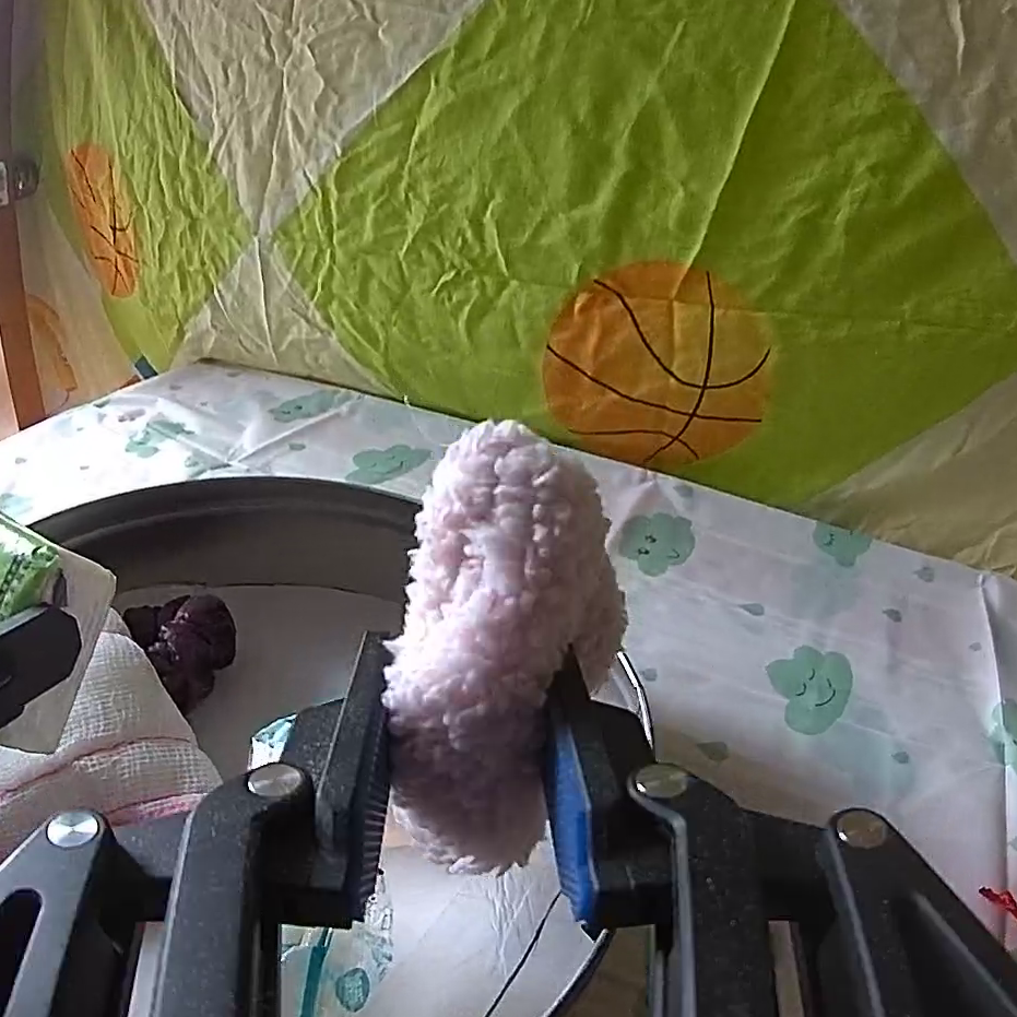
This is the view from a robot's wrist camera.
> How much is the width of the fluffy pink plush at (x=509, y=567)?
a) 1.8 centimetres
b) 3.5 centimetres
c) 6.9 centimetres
b) 3.5 centimetres
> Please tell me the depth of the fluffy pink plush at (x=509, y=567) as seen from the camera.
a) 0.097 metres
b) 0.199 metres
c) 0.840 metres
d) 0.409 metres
a) 0.097 metres
